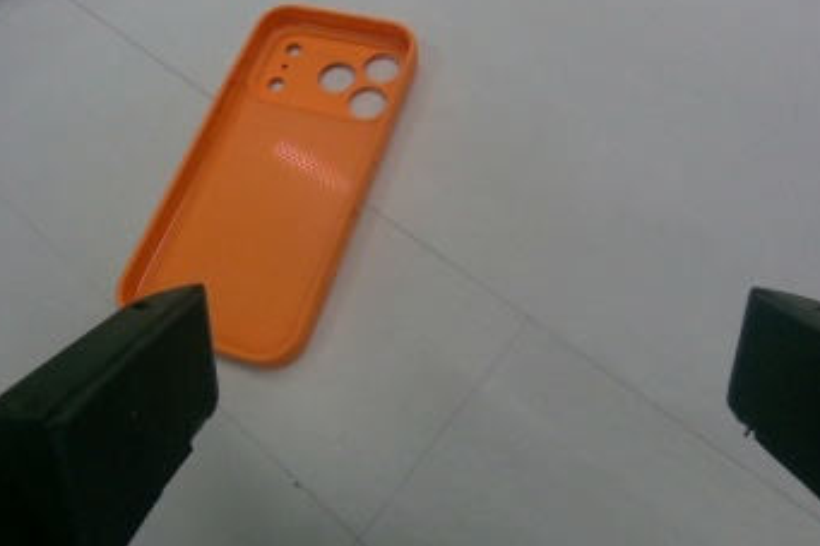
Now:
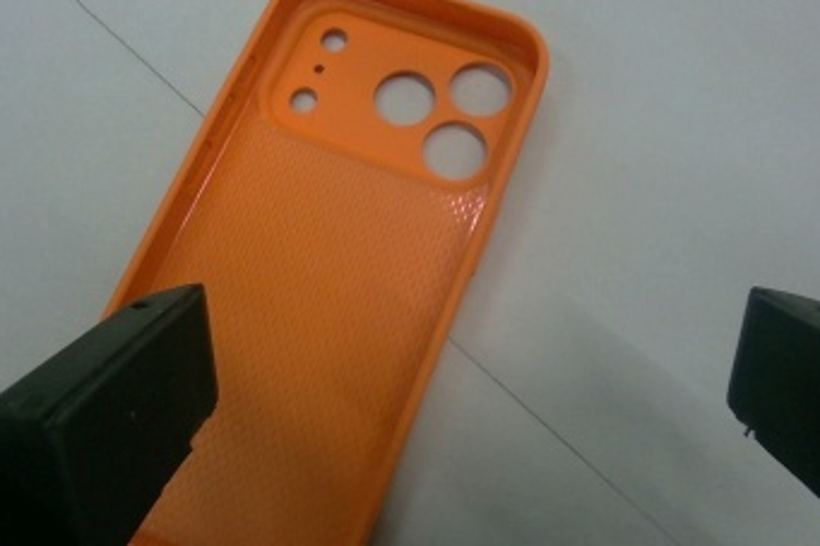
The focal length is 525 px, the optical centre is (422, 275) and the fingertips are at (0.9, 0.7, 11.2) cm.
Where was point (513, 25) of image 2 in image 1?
[395, 27]
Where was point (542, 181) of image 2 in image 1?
[421, 114]
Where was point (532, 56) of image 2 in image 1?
[407, 42]
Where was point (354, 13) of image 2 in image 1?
[306, 33]
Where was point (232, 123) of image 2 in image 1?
[233, 98]
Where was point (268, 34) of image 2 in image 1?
[253, 48]
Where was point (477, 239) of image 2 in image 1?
[381, 144]
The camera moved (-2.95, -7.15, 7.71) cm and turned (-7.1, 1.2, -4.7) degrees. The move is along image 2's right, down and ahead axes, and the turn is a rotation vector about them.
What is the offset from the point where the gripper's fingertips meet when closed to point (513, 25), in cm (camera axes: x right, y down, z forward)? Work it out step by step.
Same point in image 1: (395, 27)
Lens distortion: small
With the camera's turn undone = (395, 27) rotated by (7.1, -1.2, 4.7) degrees = (406, -60)
Shift in x = 406 - 513 = -107 px
Pixels from centre = 406 - 422 = -16 px
Depth = (focal length × move right - pixels from centre × move ahead) / shift = (525 × (-2.95) - (-16) × 7.71) / (-107) = (-1548.75 - (-123.36)) / (-107) = -1425.39 / (-107) = 13.3 cm
Right of the camera = (x - centre x) × depth / focal length = (513 - 422) × 13.3 / 525 = 2.3 cm
Down from the camera = (y - centre y) × depth / focal length = (25 - 275) × 13.3 / 525 = -6.3 cm
Offset = (right, down, depth) - fingertips = (2.3, -6.3, 13.3) - (0.9, 0.7, 11.2) = (1.4, -7.0, 2.1) cm
Is that point where the fingertips would close? no
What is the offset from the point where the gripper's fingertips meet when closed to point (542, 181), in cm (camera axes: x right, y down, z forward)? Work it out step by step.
Same point in image 1: (421, 114)
Lens distortion: small
With the camera's turn undone = (421, 114) rotated by (7.1, -1.2, 4.7) degrees = (426, 40)
Shift in y = 40 - 181 = -141 px
Pixels from centre = 40 - 275 = -235 px
Depth = (focal length × move down - pixels from centre × move ahead) / shift = (525 × (-7.15) - (-235) × 7.71) / (-141) = (-3753.75 - (-1811.85)) / (-141) = -1941.9 / (-141) = 13.8 cm
Right of the camera = (x - centre x) × depth / focal length = (542 - 422) × 13.8 / 525 = 3.2 cm
Down from the camera = (y - centre y) × depth / focal length = (181 - 275) × 13.8 / 525 = -2.5 cm
Offset = (right, down, depth) - fingertips = (3.2, -2.5, 13.8) - (0.9, 0.7, 11.2) = (2.3, -3.2, 2.6) cm
Is that point where the fingertips would close? no
